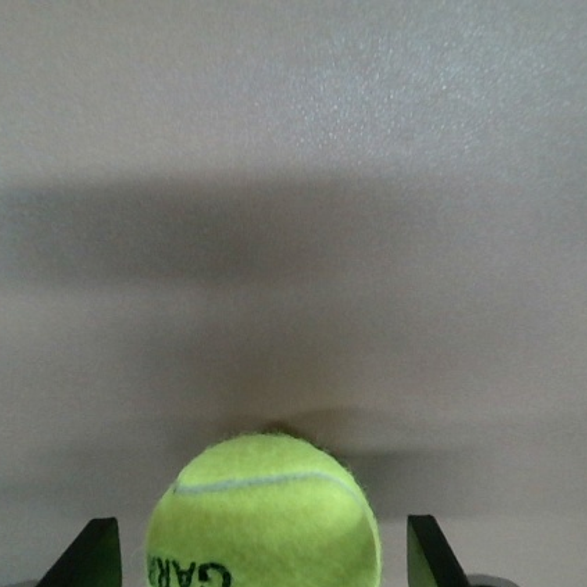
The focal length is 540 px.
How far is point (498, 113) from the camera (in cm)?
14.5
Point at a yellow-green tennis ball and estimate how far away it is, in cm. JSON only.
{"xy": [265, 551], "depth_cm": 12.9}
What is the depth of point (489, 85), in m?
0.14
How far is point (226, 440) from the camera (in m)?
0.16
